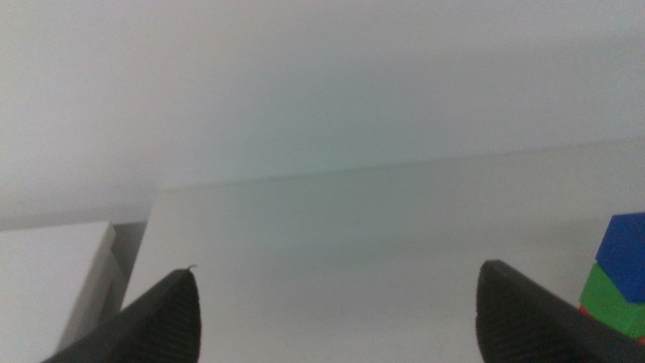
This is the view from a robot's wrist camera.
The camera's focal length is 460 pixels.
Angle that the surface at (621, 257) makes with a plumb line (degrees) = 6 deg
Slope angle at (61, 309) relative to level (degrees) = 0 deg
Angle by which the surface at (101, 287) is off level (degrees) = 86 deg
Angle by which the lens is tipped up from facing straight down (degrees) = 53 deg
